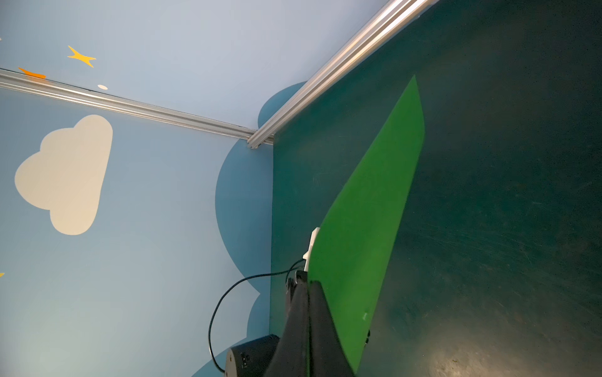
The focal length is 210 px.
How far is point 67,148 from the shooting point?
57.8cm

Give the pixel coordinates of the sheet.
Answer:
(367,212)

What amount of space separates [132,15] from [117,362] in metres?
0.782

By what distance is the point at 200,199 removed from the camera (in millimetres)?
729

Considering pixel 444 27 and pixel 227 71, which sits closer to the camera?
pixel 444 27

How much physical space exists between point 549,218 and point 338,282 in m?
0.270

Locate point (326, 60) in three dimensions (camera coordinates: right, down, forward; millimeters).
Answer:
(57, -247, 489)

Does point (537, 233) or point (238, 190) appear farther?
point (238, 190)

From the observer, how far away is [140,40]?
0.447m

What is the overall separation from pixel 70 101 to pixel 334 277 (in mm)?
871

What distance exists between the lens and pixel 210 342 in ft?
2.206

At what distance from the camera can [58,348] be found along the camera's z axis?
0.512 meters

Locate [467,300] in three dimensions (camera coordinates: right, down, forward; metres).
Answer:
(0.217, 0.154, 0.275)

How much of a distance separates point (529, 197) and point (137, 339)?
2.926 feet

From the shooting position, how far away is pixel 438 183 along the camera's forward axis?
1.048 feet

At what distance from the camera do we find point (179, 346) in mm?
631

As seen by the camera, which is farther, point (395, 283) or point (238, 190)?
point (238, 190)

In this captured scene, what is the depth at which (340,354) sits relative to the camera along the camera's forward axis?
0.059 meters
